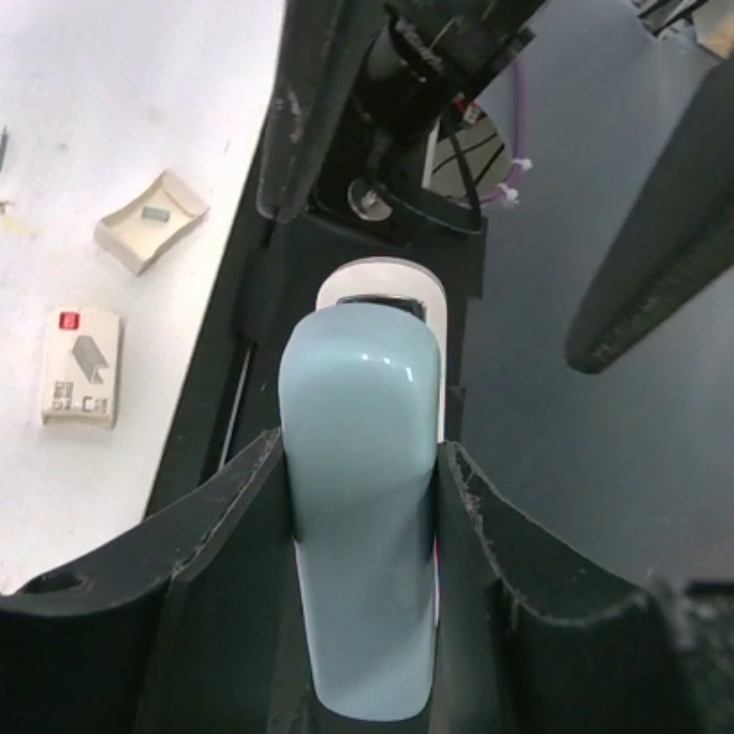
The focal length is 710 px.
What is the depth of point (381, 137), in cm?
44.2
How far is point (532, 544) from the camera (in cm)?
8.8
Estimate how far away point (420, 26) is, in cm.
36.4
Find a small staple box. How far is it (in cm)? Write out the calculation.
Position in the image: (85, 336)
Edges: (77, 419), (86, 307)
Apparent span = √((86 - 77)² + (419 - 307)²) = 112 px
Real span ≈ 5.2 cm
Depth = focal length × real span / apparent span = 710 × 5.2 / 112 = 33.0 cm
